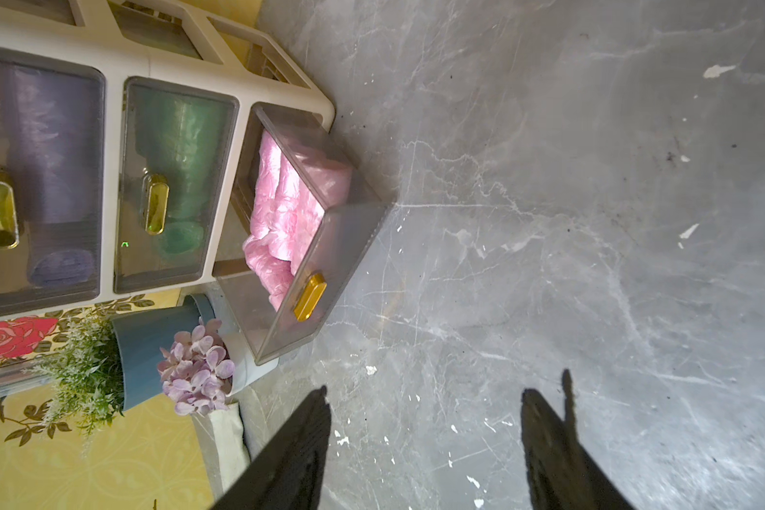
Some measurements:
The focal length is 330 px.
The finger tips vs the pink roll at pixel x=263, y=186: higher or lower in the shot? Lower.
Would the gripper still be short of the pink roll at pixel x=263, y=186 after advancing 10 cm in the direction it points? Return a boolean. True
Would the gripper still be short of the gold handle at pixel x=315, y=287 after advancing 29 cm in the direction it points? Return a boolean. False
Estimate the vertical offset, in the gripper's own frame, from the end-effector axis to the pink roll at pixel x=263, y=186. 24 mm down.
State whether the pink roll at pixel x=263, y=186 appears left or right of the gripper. Left.
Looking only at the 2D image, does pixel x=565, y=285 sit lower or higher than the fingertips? Higher.
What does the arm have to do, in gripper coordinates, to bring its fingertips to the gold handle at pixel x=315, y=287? 82 mm left / 72 mm down / 147 mm forward.
